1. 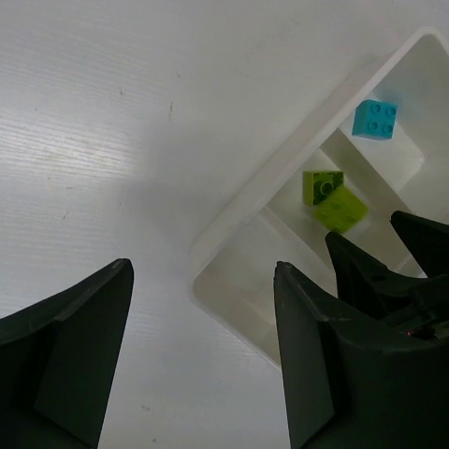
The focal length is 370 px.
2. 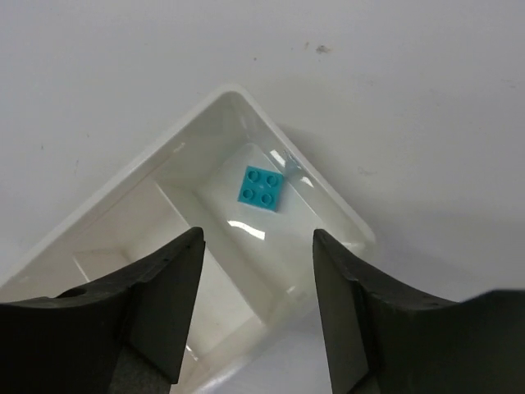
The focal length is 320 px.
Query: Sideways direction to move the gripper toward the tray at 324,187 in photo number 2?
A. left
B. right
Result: B
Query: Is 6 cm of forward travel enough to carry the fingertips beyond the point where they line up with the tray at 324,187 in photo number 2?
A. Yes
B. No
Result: A
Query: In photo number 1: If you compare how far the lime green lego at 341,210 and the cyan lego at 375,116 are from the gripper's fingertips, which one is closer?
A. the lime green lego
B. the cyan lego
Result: A
